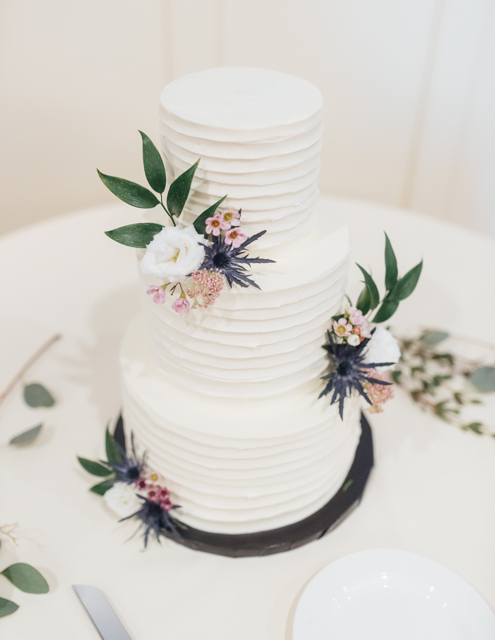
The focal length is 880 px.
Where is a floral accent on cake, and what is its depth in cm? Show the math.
Position in the image: (366, 342)
Edge pixels: (341, 416), (386, 233)
Apparent span = √((386 - 341)² + (416 - 233)²) = 188 px
True span ≈ 18.9 cm
Depth = focal length · true span / apparent span = 880 · 18.9 / 188 = 88.5 cm
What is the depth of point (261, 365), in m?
0.86
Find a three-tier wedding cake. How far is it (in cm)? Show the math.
Position in the image: (249, 337)
Edge pixels: (242, 532), (252, 71)
Apparent span = √((252 - 242)² + (532 - 71)²) = 461 px
True span ≈ 45.1 cm
Depth = focal length · true span / apparent span = 880 · 45.1 / 461 = 86.1 cm
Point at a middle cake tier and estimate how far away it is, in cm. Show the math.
Position in the image: (257, 322)
Edge pixels: (165, 374), (347, 267)
Apparent span = √((347 - 165)² + (374 - 267)²) = 211 px
True span ≈ 20.4 cm
Depth = focal length · true span / apparent span = 880 · 20.4 / 211 = 85.1 cm
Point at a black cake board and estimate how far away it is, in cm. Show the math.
Position in the image: (297, 528)
Edge pixels: (195, 550), (371, 467)
Apparent span = √((371 - 195)² + (550 - 467)²) = 195 px
True span ≈ 21.0 cm
Depth = focal length · true span / apparent span = 880 · 21.0 / 195 = 94.8 cm
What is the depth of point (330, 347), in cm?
89.5
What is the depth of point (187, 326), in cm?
84.6
